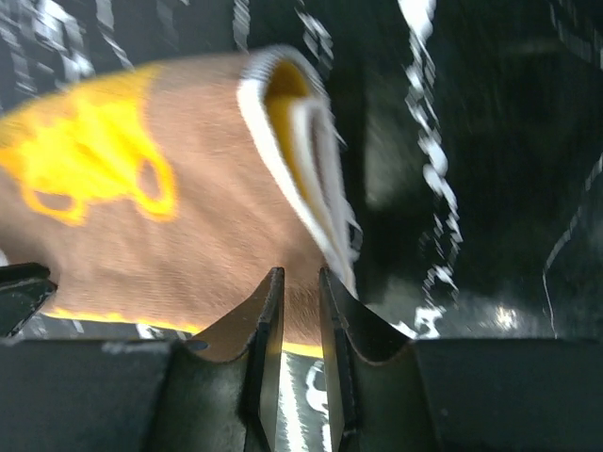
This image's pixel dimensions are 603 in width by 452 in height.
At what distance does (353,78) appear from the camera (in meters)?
0.132

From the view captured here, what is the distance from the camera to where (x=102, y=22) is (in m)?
0.178

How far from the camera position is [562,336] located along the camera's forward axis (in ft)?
0.420

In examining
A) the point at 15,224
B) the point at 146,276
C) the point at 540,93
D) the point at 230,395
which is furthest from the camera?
the point at 15,224

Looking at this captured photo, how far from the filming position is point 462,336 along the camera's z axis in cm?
14.5

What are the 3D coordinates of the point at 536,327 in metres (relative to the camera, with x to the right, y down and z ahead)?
(0.083, 0.035, 0.131)

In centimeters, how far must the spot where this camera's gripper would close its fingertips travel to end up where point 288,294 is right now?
1.1

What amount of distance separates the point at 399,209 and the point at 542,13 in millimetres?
72

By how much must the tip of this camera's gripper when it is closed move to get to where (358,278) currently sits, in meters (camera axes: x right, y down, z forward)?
(0.025, 0.001, 0.009)

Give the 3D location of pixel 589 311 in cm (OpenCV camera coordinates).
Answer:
(9.5, 2.7, 12.1)

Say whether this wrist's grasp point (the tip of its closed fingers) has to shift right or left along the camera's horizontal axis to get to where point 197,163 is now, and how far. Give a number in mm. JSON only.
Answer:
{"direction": "left", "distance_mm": 42}

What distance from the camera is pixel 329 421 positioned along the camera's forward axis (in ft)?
0.264

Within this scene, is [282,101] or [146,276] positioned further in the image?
[146,276]

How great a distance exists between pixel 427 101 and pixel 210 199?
93 mm

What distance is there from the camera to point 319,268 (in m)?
0.142

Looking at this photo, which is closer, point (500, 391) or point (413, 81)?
point (500, 391)

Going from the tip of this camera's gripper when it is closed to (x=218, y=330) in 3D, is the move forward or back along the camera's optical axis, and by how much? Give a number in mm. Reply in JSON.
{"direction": "back", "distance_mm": 63}

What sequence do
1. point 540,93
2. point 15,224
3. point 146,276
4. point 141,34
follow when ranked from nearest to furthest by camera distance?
point 540,93 → point 141,34 → point 146,276 → point 15,224

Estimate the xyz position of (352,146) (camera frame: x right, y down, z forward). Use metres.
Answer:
(0.018, -0.032, 0.141)

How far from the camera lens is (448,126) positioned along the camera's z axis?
0.404ft

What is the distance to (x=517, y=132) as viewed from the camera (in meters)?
0.114

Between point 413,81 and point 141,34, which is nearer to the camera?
point 413,81

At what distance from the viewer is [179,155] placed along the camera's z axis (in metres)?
0.151

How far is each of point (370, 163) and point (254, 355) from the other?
94 mm

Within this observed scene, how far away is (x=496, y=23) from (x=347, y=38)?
47 millimetres

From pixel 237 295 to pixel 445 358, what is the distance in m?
0.148
